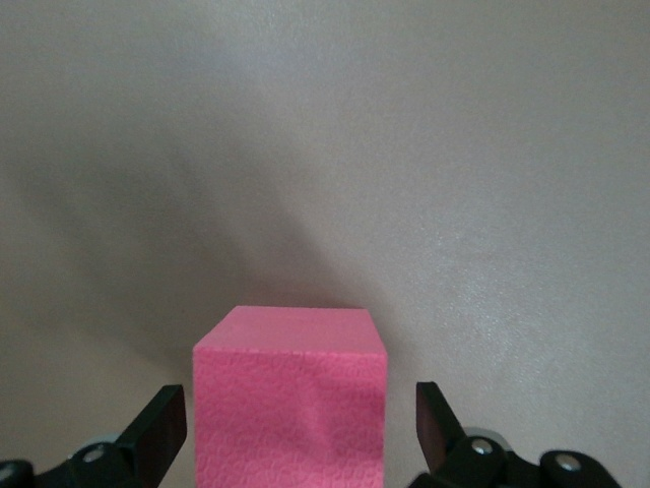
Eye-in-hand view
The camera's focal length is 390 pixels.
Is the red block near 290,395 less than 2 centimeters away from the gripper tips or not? nope
